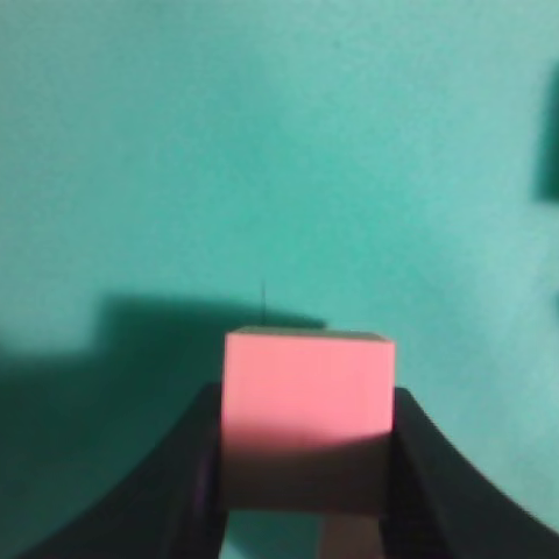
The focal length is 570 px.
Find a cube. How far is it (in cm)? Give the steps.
Location: (308, 401)
Edges: (221, 416), (391, 425)
Apparent size = √((391 − 221)² + (425 − 416)²) = 170 px
Actual size ≈ 3.0 cm
Depth = focal length × actual size ÷ apparent size = 570 × 3.0 ÷ 170 = 10.1 cm
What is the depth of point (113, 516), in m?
0.073
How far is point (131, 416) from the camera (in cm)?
15.9
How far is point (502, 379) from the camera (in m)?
0.143
